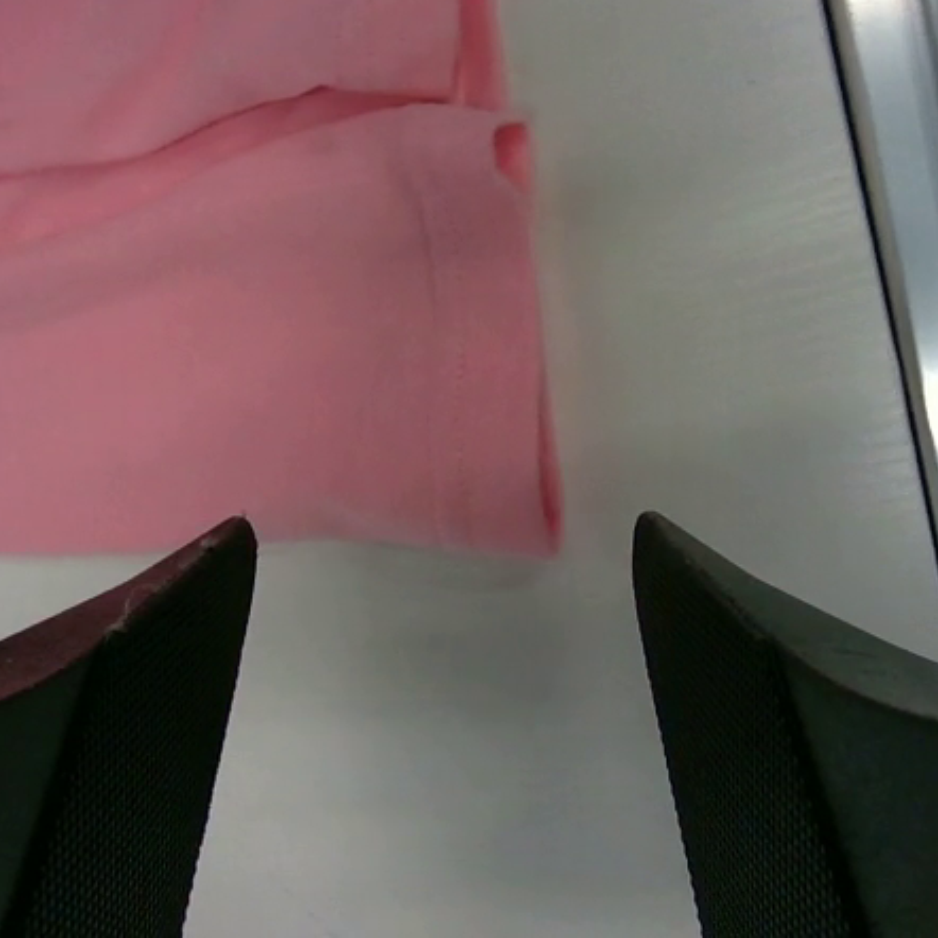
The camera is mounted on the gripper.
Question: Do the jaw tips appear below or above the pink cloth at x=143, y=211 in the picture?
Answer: below

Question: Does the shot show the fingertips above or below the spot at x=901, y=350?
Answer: below

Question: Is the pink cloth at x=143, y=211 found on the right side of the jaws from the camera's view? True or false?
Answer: false

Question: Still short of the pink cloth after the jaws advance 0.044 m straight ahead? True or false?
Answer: true

